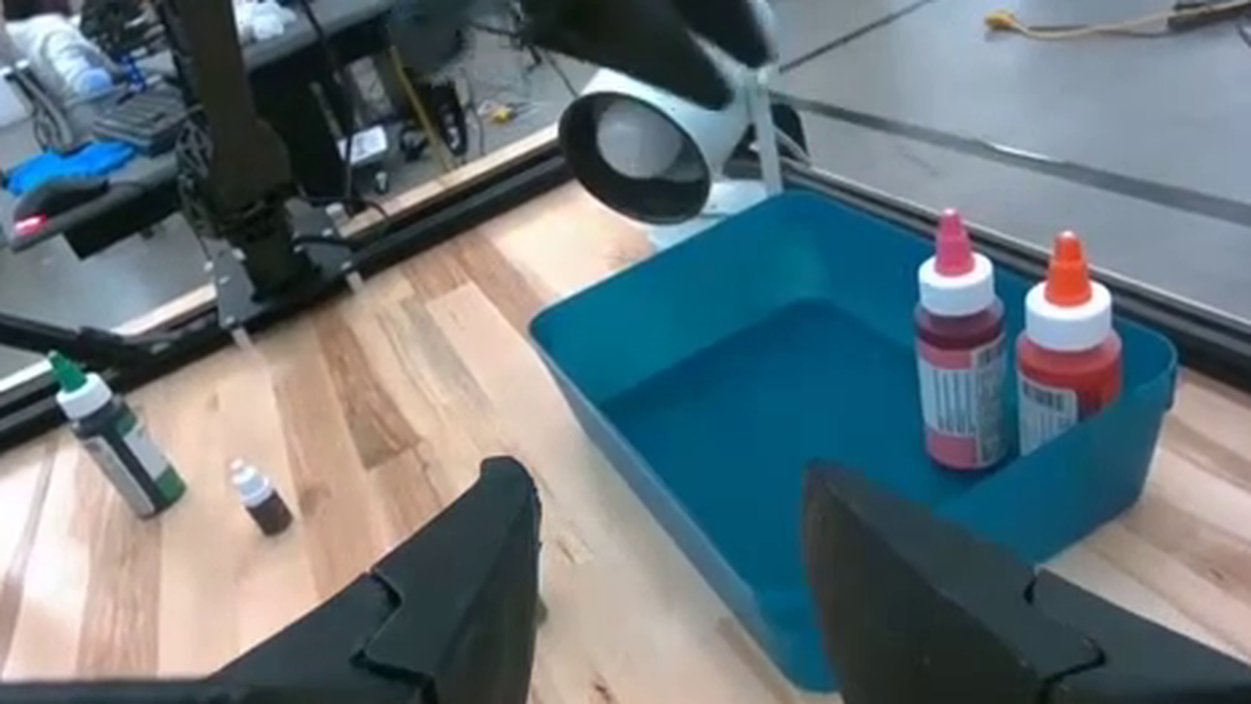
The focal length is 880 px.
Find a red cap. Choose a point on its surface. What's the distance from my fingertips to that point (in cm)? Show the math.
Where the fingertips would meet: pixel (673, 492), depth ≈ 10.9 cm
Red cap: pixel (1066, 271), depth ≈ 30.9 cm
Forward = object depth - fingertip depth = 30.9 - 10.9 = 20.0 cm
Right of the fingertips ≈ 15.8 cm
Down from the fingertips ≈ -4.4 cm
Distance = sqrt(forward^2 + right^2 + down^2) = sqrt(20.0^2 + 15.8^2 + (-4.4)^2) = 25.9 cm
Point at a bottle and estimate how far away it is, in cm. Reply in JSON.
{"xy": [958, 314], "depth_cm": 34.8}
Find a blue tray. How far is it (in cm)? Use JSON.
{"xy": [731, 352], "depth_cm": 52.5}
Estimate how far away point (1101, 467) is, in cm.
32.7
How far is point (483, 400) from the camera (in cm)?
56.5
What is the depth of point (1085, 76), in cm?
285.6
